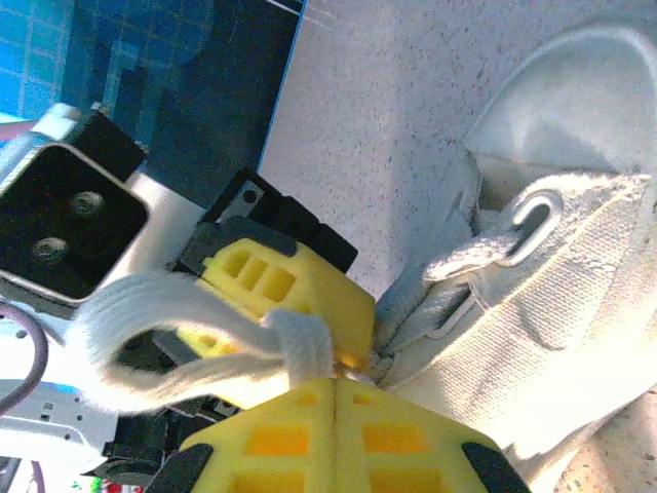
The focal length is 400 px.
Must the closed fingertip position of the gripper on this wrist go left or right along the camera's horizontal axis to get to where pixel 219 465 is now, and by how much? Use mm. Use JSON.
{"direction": "left", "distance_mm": 17}

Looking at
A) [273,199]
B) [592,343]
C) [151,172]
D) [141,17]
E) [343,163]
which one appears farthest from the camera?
[151,172]

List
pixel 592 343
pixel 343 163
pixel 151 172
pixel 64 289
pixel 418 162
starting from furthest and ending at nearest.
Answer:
1. pixel 151 172
2. pixel 343 163
3. pixel 418 162
4. pixel 64 289
5. pixel 592 343

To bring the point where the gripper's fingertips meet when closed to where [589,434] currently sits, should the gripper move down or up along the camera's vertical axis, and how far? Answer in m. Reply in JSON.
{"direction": "down", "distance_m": 0.026}

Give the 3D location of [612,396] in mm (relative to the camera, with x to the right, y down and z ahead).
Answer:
(82, 42, 115)

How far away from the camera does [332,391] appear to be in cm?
8.2

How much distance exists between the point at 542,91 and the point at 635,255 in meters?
0.054

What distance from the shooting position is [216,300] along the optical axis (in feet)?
0.340

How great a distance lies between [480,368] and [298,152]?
411mm

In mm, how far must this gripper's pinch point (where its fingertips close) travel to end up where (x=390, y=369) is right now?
39

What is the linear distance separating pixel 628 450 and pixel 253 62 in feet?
2.263

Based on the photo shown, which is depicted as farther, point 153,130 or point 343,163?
point 153,130

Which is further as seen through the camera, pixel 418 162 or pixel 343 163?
pixel 343 163

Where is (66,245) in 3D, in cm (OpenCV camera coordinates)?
(-8.7, -0.2, 13.1)

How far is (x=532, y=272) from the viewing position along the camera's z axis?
110 mm

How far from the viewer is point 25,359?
0.850 feet

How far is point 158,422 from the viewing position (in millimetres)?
427

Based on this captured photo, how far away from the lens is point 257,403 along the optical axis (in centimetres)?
10.5

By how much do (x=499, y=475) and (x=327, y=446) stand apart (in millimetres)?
25

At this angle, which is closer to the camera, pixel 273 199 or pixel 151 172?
pixel 273 199

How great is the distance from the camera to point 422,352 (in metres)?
0.125

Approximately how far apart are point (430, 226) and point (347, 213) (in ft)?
0.608

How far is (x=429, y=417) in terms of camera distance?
0.232 ft

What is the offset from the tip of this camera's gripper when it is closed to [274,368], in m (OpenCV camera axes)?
(-0.015, -0.005, 0.009)

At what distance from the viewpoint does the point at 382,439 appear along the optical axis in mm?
71

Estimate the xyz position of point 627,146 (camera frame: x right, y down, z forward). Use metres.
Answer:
(0.073, -0.026, 0.098)

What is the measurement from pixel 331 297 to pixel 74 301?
0.091 m
